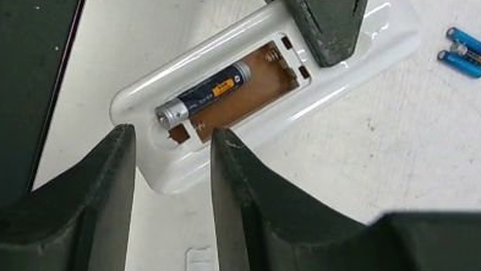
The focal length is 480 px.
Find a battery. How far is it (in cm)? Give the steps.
Location: (230, 77)
Edge pixels: (159, 121), (248, 69)
Apparent span = √((248 − 159)² + (121 − 69)²) = 103 px
True span ≈ 4.0 cm
Distance from the camera = focal length × true span ÷ apparent span = 480 × 4.0 ÷ 103 = 18.6 cm
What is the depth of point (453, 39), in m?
0.44
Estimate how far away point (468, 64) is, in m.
0.43
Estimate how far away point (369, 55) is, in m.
0.19
